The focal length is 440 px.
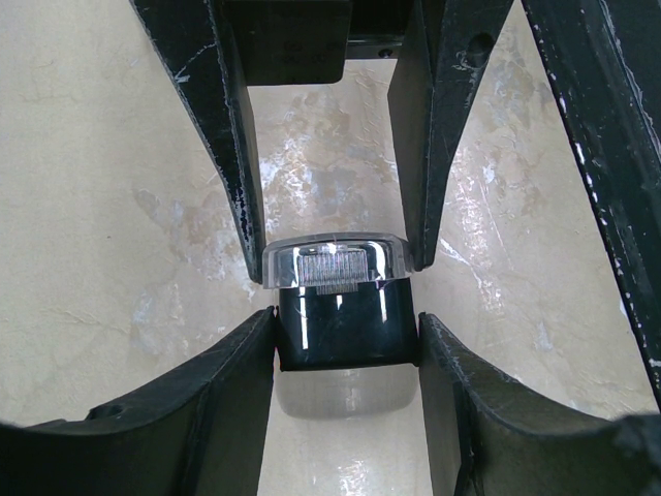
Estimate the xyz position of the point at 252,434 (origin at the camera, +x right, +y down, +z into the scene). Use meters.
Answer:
(-0.020, 0.049, 0.119)

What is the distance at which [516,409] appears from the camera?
0.234 feet

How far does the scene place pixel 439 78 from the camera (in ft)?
0.413

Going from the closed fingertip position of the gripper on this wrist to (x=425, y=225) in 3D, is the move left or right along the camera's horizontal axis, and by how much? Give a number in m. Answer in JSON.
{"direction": "right", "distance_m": 0.027}

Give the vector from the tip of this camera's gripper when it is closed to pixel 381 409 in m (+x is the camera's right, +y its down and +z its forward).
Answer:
(0.030, 0.087, 0.157)

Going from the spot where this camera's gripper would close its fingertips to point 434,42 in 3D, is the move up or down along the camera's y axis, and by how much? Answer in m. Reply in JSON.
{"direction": "up", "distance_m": 0.083}

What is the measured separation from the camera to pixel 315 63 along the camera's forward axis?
0.169 m

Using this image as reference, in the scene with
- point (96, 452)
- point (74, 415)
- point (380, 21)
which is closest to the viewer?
point (96, 452)

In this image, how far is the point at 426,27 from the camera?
0.125 metres

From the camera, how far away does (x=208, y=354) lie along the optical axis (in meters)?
0.109

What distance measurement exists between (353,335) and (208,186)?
0.821 feet

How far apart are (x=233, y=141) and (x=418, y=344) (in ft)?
0.264

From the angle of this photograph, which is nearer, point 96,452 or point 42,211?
point 96,452

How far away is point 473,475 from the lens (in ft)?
0.254

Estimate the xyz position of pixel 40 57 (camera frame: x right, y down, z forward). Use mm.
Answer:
(-224, -148, 366)

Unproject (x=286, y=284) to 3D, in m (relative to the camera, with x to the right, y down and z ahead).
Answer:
(-0.012, 0.010, 0.123)

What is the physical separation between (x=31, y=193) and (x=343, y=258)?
1.040 feet

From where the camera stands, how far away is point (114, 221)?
338 millimetres

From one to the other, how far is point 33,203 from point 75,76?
0.339 feet

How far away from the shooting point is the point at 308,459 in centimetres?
30.0

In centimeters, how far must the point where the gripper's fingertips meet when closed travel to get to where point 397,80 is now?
9.6

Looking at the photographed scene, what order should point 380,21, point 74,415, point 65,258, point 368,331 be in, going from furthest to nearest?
point 65,258
point 74,415
point 380,21
point 368,331

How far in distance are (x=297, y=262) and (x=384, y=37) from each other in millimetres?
100

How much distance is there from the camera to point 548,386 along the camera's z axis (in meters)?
0.304

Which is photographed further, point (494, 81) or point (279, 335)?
point (494, 81)

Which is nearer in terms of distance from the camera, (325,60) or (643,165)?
(325,60)

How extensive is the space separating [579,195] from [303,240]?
0.292 metres
